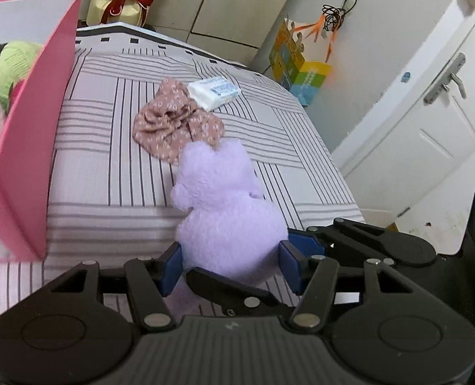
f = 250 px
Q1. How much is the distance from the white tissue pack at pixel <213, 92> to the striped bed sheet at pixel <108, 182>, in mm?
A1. I get 175 mm.

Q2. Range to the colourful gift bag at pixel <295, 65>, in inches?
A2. About 27.0 in from the camera.

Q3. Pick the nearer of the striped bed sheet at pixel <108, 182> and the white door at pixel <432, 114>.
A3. It's the striped bed sheet.

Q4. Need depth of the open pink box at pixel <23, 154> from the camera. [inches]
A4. Approximately 3.8 in.

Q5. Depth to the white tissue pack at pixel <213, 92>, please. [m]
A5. 0.303 m or so.

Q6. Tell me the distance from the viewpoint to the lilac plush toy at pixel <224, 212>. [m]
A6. The depth is 0.149 m.

